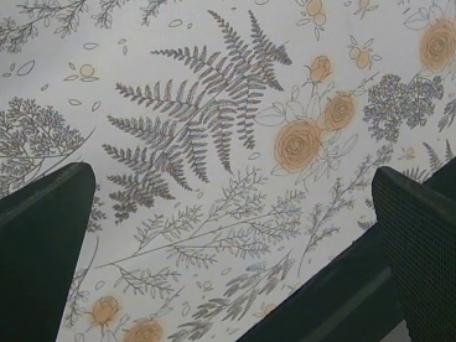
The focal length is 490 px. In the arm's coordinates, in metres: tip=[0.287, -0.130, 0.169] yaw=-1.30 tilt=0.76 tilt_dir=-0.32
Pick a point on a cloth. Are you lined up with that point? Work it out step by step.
Cloth: at (236, 11)
Going straight down, the gripper lands at: (109, 84)
Gap right in the image ~ 0.082 m
Gap up in the image ~ 0.040 m
Image right, in the arm's axes = (cos(yaw), sin(yaw)) = (cos(-1.30), sin(-1.30)) = (0.267, -0.964)
Image up, in the arm's axes = (-sin(yaw), cos(yaw)) = (0.964, 0.267)
Move = gap right * image right + gap up * image up = 0.082 * (0.267, -0.964) + 0.040 * (0.964, 0.267) = (0.060, -0.068) m
New position = tip + move = (0.287, -0.130) + (0.060, -0.068) = (0.347, -0.198) m
Length of the move = sqrt(0.060**2 + (-0.068)**2) = 0.091 m
Lined up (within 0.02 m)? 0.091 >= 0.02, so no
